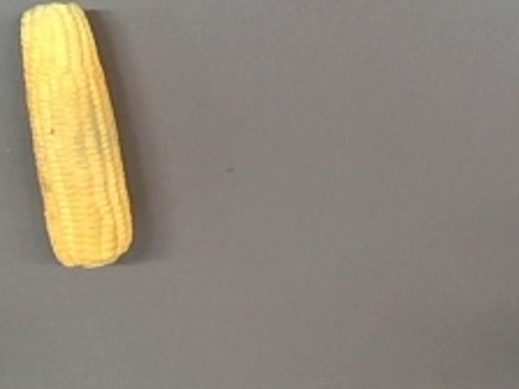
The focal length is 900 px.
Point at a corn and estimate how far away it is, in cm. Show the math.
Location: (72, 126)
Opposite edges: (52, 6), (95, 264)
Apparent size = sqrt((95 - 52)**2 + (264 - 6)**2) = 262 px
Actual size ~ 15.2 cm
Depth = focal length * actual size / apparent size = 900 * 15.2 / 262 = 52.2 cm
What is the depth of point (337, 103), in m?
0.557
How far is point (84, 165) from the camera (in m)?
0.515
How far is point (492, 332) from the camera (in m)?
0.587
